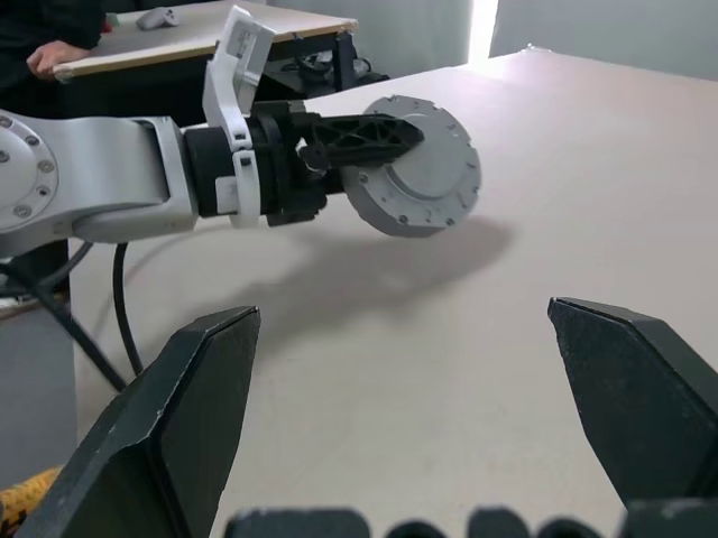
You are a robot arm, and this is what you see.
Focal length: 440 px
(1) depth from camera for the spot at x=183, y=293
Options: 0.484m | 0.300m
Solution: 0.300m
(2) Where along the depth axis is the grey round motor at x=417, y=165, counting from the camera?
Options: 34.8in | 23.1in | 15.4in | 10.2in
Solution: 10.2in
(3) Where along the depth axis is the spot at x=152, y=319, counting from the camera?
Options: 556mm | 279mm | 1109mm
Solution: 279mm
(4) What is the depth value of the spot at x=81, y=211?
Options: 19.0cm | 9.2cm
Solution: 19.0cm
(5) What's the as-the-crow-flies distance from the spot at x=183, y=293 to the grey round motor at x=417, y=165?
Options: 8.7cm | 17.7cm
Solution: 17.7cm
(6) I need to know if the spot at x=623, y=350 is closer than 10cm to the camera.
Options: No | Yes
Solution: Yes
